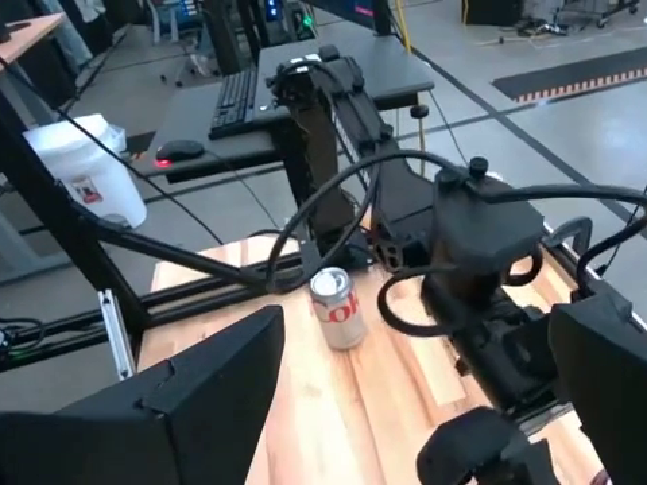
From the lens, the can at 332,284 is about 61 centimeters away.
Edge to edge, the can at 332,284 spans 6 centimeters.
